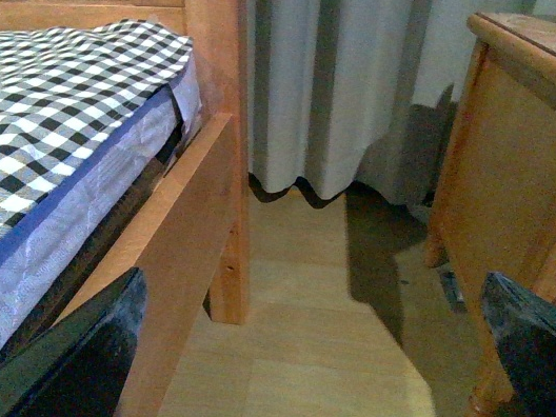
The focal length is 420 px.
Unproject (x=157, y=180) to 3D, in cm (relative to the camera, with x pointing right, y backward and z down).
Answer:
(-10.7, -37.2, -2.5)

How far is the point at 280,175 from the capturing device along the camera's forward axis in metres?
1.05

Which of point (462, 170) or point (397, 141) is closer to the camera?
point (462, 170)

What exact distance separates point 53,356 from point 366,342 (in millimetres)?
713

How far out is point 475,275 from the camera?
0.63 m

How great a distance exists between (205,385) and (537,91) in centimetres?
60.4

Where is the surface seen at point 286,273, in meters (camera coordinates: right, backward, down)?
(0.018, -0.872, 0.133)

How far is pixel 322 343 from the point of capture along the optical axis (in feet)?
2.37

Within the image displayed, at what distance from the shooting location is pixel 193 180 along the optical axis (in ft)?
1.23

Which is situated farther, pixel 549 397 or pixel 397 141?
pixel 397 141

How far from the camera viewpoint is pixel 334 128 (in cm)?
96.3

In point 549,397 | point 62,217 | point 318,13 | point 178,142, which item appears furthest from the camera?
point 318,13

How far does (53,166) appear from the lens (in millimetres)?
235

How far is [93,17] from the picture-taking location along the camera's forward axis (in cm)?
48.9

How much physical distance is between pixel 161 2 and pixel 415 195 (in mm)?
776

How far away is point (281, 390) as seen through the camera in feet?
2.12

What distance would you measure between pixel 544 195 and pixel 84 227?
45.2 cm
